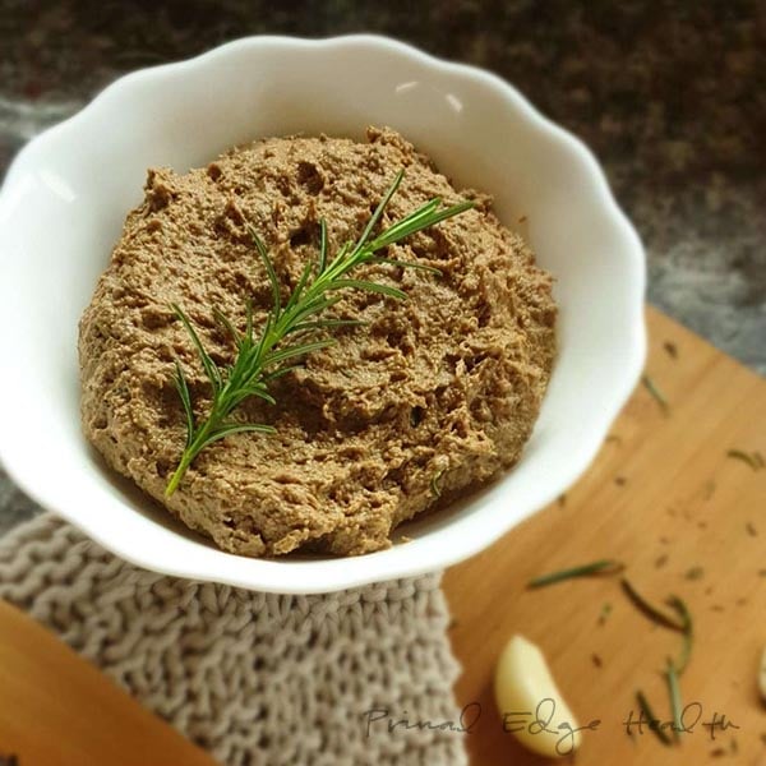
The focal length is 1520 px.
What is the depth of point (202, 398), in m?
0.34
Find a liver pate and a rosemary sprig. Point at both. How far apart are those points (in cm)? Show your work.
Liver pate: pixel (344, 393), depth ≈ 33.6 cm
Rosemary sprig: pixel (290, 323), depth ≈ 33.5 cm
Gap in the image plane ≈ 1.9 cm
Depth gap = 33.6 − 33.5 = 0.1 cm
Total distance = √(gap in the image plane² + depth gap²) = √(1.9² + 0.1²) = 1.9 cm
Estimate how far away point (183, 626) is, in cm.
37.4
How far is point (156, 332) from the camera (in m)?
0.34
